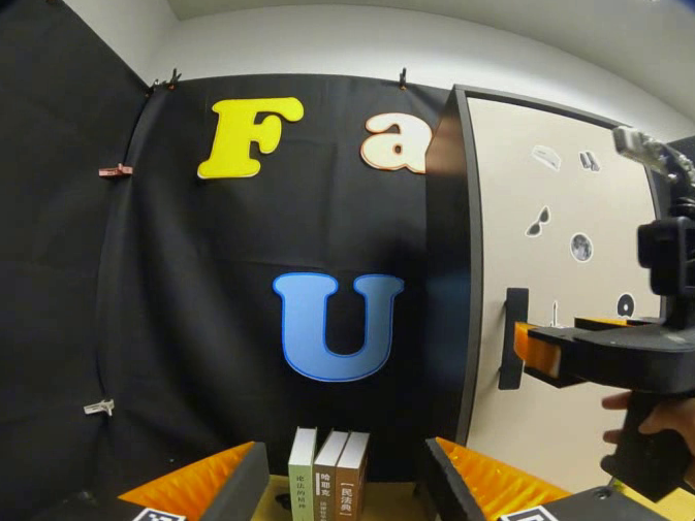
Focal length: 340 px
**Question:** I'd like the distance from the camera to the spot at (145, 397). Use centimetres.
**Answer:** 67.8 cm

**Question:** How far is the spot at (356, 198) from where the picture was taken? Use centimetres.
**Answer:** 87.7 cm

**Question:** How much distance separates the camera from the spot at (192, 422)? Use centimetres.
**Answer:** 71.4 cm

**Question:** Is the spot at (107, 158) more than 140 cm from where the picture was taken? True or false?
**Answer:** False

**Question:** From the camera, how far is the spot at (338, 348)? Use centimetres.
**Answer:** 80.5 cm

